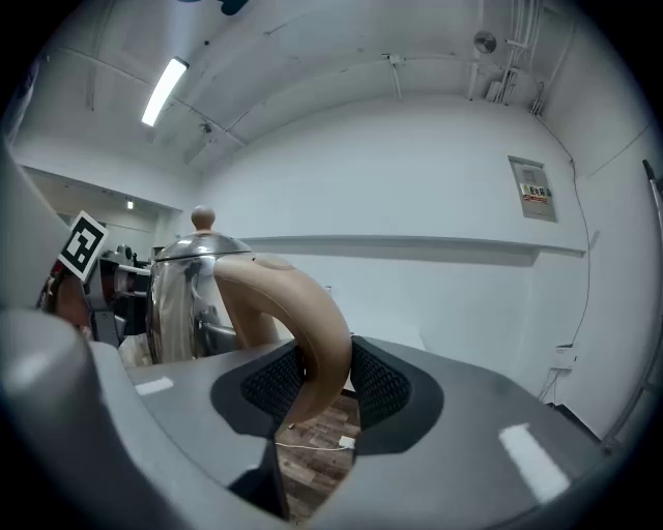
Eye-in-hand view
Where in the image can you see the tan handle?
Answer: [310, 332]
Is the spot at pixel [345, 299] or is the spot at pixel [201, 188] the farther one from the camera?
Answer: the spot at pixel [201, 188]
